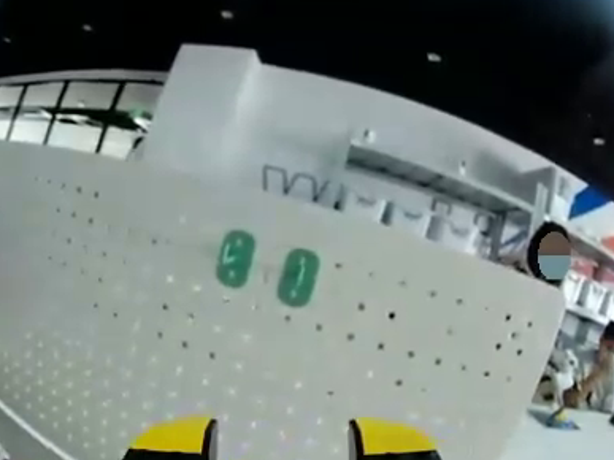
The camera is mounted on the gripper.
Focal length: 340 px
From the camera, how far is point (465, 149)?
From the lens, point (465, 149) is about 9 ft away.

From the camera, how far is point (557, 151)?
From the lens, point (557, 151) is about 8 ft away.

From the camera, how far is point (510, 154)?
From the lens, point (510, 154) is about 9 ft away.

From the camera, how far is point (399, 214)?
From the lens, point (399, 214) is about 7 ft away.

From the camera, how far is point (292, 195)?
From the lens, point (292, 195) is about 9 ft away.

